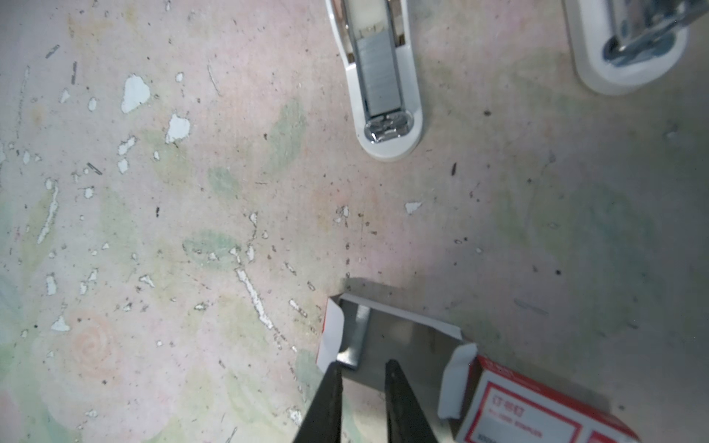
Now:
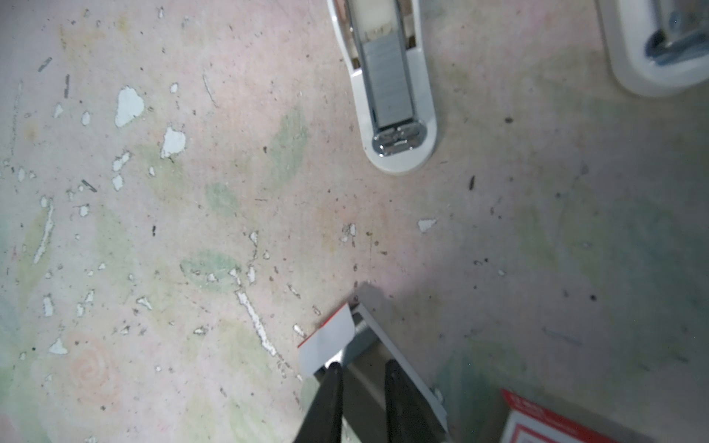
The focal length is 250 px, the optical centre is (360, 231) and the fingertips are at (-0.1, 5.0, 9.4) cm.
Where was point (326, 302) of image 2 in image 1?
[320, 279]
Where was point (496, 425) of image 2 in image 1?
[471, 383]
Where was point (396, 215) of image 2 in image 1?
[385, 198]
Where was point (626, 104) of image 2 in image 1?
[588, 100]
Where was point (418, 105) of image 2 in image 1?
[405, 96]
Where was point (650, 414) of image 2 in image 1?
[606, 375]
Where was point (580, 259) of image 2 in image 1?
[547, 238]
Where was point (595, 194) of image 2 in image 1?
[561, 180]
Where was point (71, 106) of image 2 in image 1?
[77, 92]
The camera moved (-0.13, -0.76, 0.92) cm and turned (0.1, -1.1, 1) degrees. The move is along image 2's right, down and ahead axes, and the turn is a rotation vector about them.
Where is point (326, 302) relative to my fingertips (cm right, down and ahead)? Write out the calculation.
Match in image 1: (320, 279)
Lens distortion: small
Without the rotation = (320, 279) rotated by (-0.1, 1.1, -1) degrees = (326, 280)
Parallax in y = 280 - 302 = -22 px
Pixels from centre = 280 - 231 = 49 px
Depth = (focal length * move down - pixels from centre * move ahead) / parallax = (250 * (-0.76) - 49 * 0.92) / (-22) = (-190 - 45.08) / (-22) = -235.08 / (-22) = 10.7 cm
Right of the camera = (x - centre x) * depth / focal length = (326 - 360) * 10.7 / 250 = -1.5 cm
Down from the camera = (y - centre y) * depth / focal length = (302 - 231) * 10.7 / 250 = 3.0 cm
Offset = (right, down, depth) - fingertips = (-1.5, 3.0, 10.7) - (-0.1, 5.0, 9.4) = (-1.4, -2.0, 1.3) cm
Between the fingers? no
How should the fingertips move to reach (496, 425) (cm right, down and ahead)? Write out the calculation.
Match in image 1: (471, 383)
Lens distortion: small
Without the rotation = (471, 383) rotated by (-0.1, 1.1, -1) degrees = (480, 383)
Parallax in y = 383 - 425 = -42 px
Pixels from centre = 383 - 231 = 152 px
Depth = (focal length * move down - pixels from centre * move ahead) / parallax = (250 * (-0.76) - 152 * 0.92) / (-42) = (-190 - 139.84) / (-42) = -329.84 / (-42) = 7.9 cm
Right of the camera: about 4.3 cm
Down from the camera: about 5.7 cm
Offset = (right, down, depth) - fingertips = (4.3, 5.7, 7.9) - (-0.1, 5.0, 9.4) = (4.4, 0.7, -1.5) cm
Between the fingers? maybe
